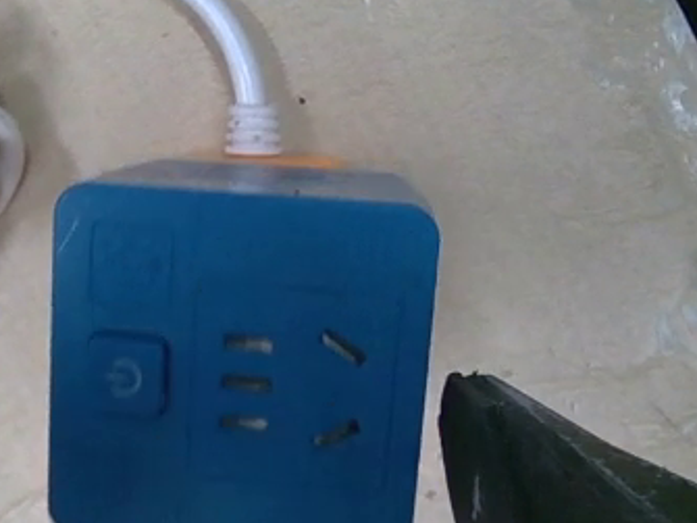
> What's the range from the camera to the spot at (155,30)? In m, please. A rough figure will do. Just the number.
0.21
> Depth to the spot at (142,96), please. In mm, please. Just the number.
217
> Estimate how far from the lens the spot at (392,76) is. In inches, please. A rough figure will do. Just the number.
9
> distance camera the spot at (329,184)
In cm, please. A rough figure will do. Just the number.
15
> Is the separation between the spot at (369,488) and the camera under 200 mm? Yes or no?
Yes.
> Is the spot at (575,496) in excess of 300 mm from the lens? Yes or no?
No.
